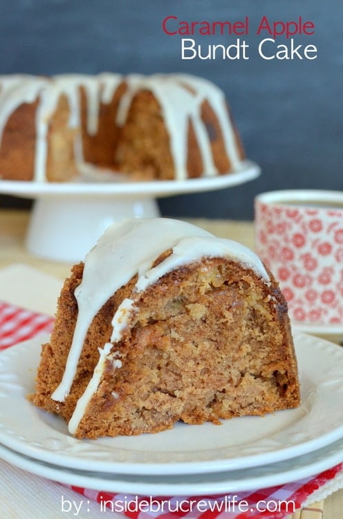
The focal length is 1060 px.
1. The cake stand pedestal base at (78, 223) — depth? Say it as you would aloud.
Ninety-four centimetres
2. Report the longest visible dimension of the cake stand pedestal base at (78, 223). Say it as you would aloud.
Twelve centimetres
